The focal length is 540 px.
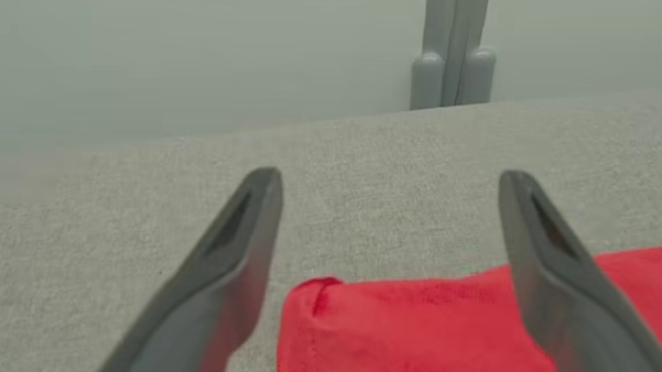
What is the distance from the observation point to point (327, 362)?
0.727ft

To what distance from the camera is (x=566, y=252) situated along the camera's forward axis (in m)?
0.08

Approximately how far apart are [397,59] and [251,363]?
0.49m

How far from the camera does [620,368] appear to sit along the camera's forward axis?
0.215ft

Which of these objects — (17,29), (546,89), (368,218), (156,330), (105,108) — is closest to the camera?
(156,330)

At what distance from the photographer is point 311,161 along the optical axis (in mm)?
327

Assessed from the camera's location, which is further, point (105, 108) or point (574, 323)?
point (105, 108)

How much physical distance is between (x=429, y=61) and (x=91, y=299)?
494mm

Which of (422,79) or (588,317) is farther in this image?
(422,79)

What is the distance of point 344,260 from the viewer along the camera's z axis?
0.877 ft

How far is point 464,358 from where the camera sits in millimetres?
224

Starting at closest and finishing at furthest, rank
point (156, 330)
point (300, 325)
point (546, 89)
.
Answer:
1. point (156, 330)
2. point (300, 325)
3. point (546, 89)

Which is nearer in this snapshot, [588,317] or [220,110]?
[588,317]

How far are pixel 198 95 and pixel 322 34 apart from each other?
0.16 meters

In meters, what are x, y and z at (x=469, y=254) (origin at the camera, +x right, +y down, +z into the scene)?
(0.070, 0.034, 0.267)

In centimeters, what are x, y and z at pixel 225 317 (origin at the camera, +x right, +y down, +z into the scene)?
(-1.5, 1.9, 7.9)

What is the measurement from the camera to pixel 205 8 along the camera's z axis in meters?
0.57

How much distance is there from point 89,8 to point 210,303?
0.57 m

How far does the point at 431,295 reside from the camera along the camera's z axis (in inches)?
9.42

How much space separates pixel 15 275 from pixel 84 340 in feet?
0.20

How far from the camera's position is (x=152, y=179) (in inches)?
12.64

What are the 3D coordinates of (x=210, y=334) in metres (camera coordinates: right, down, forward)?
(-0.016, 0.020, 0.075)

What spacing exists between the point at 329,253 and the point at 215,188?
8.3cm
